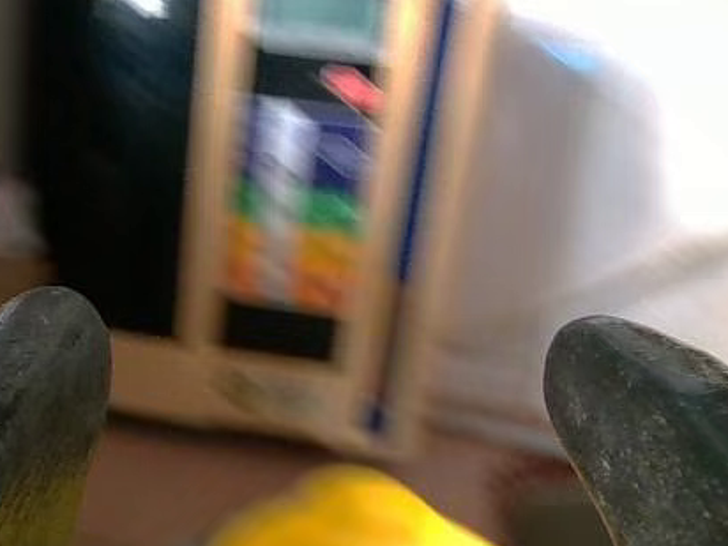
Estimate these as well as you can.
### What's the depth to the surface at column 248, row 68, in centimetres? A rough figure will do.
approx. 35 centimetres

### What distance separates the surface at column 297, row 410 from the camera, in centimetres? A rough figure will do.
approx. 39 centimetres

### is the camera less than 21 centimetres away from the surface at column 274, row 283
no

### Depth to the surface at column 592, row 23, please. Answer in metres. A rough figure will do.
approx. 0.52 metres

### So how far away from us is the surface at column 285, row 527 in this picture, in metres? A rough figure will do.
approx. 0.25 metres

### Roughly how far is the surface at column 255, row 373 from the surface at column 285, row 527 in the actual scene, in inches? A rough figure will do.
approx. 5 inches

